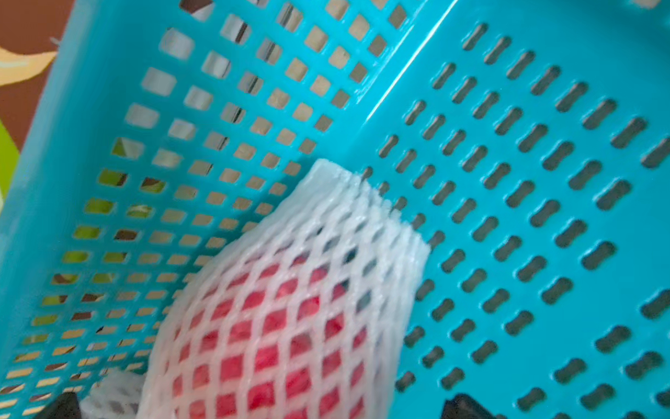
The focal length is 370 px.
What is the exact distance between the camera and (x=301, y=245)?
128 millimetres

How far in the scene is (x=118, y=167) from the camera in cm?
10.1

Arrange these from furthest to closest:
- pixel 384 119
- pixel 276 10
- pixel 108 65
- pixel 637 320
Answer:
pixel 384 119, pixel 637 320, pixel 276 10, pixel 108 65

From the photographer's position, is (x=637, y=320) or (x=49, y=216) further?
(x=637, y=320)

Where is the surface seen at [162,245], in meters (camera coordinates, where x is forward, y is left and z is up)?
(0.134, 0.067, -0.013)

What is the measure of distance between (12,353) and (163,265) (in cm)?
6.2

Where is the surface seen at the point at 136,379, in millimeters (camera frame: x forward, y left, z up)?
(165, 96, -78)

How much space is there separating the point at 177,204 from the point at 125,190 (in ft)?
0.070

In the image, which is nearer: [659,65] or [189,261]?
[659,65]

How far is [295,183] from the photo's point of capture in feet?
0.525

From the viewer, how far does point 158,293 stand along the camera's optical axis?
148mm

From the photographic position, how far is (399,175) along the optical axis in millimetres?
155

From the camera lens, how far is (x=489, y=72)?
14.3cm

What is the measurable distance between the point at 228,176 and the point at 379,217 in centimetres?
5.7

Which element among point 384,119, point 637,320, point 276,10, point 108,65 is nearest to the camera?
point 108,65

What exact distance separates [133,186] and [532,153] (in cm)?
13.3

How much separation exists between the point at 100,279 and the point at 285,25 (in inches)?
4.17

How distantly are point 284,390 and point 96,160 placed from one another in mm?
85

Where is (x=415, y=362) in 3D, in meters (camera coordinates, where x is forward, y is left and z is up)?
(0.154, -0.030, -0.056)

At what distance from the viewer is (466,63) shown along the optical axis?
146mm

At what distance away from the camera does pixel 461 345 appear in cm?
14.7

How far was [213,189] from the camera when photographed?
5.26 inches

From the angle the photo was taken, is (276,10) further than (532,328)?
No
